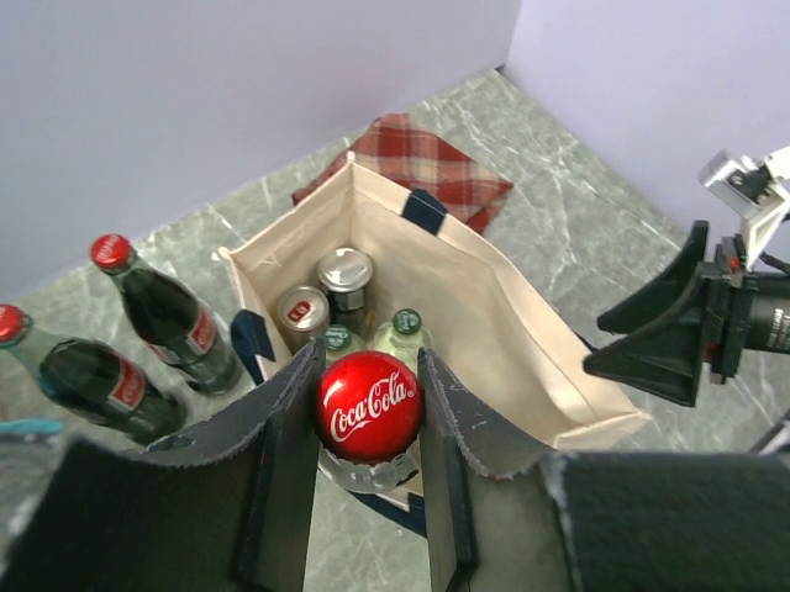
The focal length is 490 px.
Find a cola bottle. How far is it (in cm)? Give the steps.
Position in the image: (80, 375)
Opposite edges: (69, 409), (102, 343)
Size in the image = √((102 − 69)² + (409 − 343)²) = 74 px
Actual size ≈ 5.9 cm
Depth = focal length × actual size ÷ size in the image = 490 × 5.9 ÷ 74 = 39.1 cm
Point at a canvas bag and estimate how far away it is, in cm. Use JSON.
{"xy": [511, 350], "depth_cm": 44.8}
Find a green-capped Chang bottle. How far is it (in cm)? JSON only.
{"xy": [401, 336], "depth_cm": 45.8}
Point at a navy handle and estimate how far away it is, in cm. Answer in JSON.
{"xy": [251, 339], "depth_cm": 34.8}
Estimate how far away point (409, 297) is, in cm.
54.5
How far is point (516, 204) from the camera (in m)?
0.74
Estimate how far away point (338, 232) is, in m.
0.49
